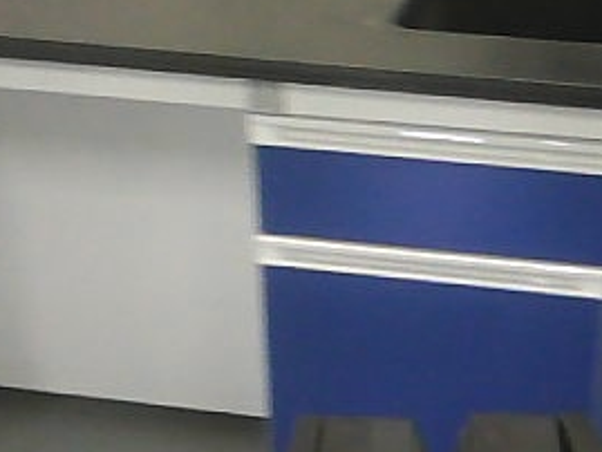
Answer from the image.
farthest of the point at (x=25, y=441) and the point at (x=600, y=202): point at (x=25, y=441)
depth at the point at (x=249, y=224) (metres): 1.60
more distant: the point at (x=207, y=86) or the point at (x=215, y=352): point at (x=215, y=352)
line length the point at (x=594, y=186) to the point at (x=207, y=86) (metres): 0.41
the point at (x=600, y=385) depth (metres): 1.20
